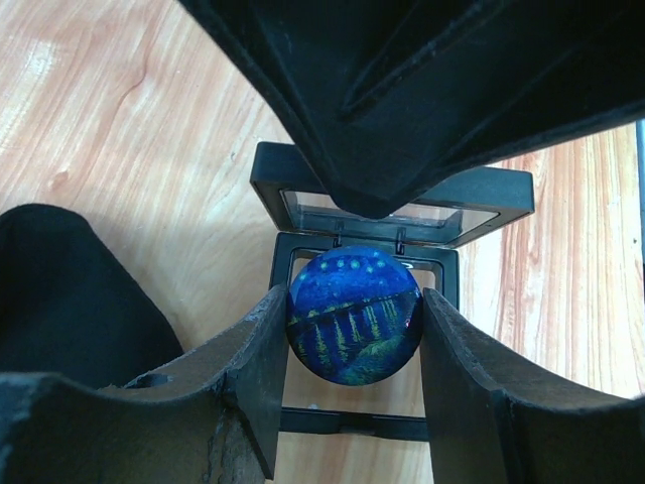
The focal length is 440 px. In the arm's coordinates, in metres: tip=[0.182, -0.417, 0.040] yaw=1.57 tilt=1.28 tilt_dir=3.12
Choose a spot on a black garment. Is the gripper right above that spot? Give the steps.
Black garment: at (52, 313)
Spot straight below the gripper: (357, 297)
Gap right in the image ≈ -0.096 m
Gap up in the image ≈ -0.010 m
Image right, in the arm's axes = (cos(yaw), sin(yaw)) = (cos(1.57), sin(1.57)) = (0.001, 1.000)
Image up, in the arm's axes = (-sin(yaw), cos(yaw)) = (-1.000, 0.001)
Move = gap right * image right + gap up * image up = -0.096 * (0.001, 1.000) + (-0.010) * (-1.000, 0.001) = (0.010, -0.096) m
Target = tip + move = (0.182, -0.417) + (0.010, -0.096) = (0.192, -0.513) m
Length of the move = sqrt(0.010^2 + (-0.096)^2) = 0.097 m
Lined up (within 0.02 m)? 0.097 >= 0.02, so no
